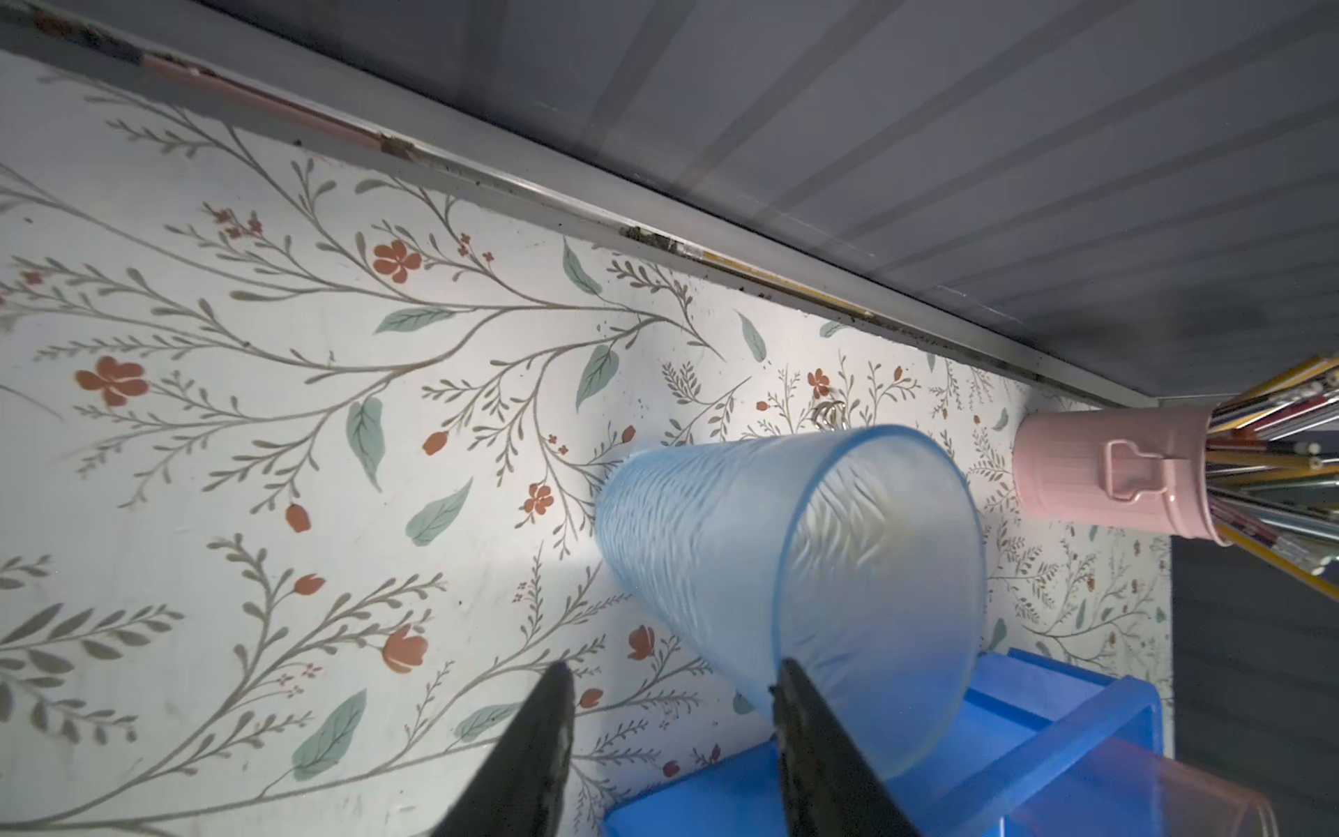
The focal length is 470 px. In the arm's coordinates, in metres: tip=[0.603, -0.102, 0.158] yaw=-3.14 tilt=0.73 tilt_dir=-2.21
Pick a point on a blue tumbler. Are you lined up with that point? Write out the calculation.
Blue tumbler: at (761, 566)
Going straight down, the gripper lands at: (523, 569)
Offset right in the picture: about 0.024 m
Offset up in the picture: about 0.020 m
Picture right, in the arm's axes = (cos(yaw), sin(yaw)) = (cos(-3.14), sin(-3.14)) = (-1.000, -0.002)
Picture up, in the arm's axes = (-sin(yaw), cos(yaw)) = (0.002, -1.000)
Move = offset right * picture right + offset up * picture up = 0.024 * (-1.000, -0.002) + 0.020 * (0.002, -1.000) = (-0.024, -0.020) m
New position = tip + move = (0.603, -0.102) + (-0.024, -0.020) = (0.579, -0.122) m
Distance to move = sqrt((-0.024)^2 + (-0.020)^2) = 0.031 m
Lined up (within 0.02 m)? 0.031 >= 0.02, so no
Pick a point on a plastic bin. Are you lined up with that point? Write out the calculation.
Plastic bin: at (1065, 724)
Going straight down, the gripper lands at: (523, 569)
Offset right in the picture: about 0.277 m
Offset up in the picture: about -0.090 m
Picture right, in the arm's axes = (cos(yaw), sin(yaw)) = (cos(-3.14), sin(-3.14)) = (-1.000, -0.002)
Picture up, in the arm's axes = (-sin(yaw), cos(yaw)) = (0.002, -1.000)
Move = offset right * picture right + offset up * picture up = 0.277 * (-1.000, -0.002) + (-0.090) * (0.002, -1.000) = (-0.277, 0.089) m
New position = tip + move = (0.603, -0.102) + (-0.277, 0.089) = (0.326, -0.013) m
Distance to move = sqrt((-0.277)^2 + 0.089^2) = 0.291 m
Lined up (within 0.02 m)? 0.291 >= 0.02, so no
